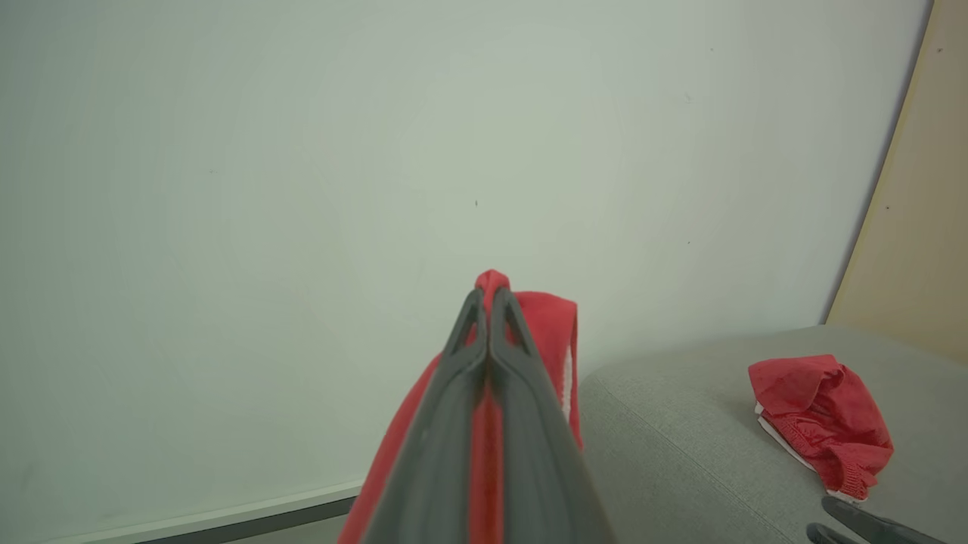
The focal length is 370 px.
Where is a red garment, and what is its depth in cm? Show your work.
Position in the image: (818, 403)
Edge pixels: (791, 446), (863, 383)
Apparent size = √((863 − 791)² + (446 − 383)²) = 96 px
True size ≈ 11.9 cm
Depth = focal length × true size ÷ apparent size = 370 × 11.9 ÷ 96 = 45.9 cm
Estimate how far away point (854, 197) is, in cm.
114.6
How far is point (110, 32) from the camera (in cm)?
36.9
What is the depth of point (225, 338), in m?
0.524
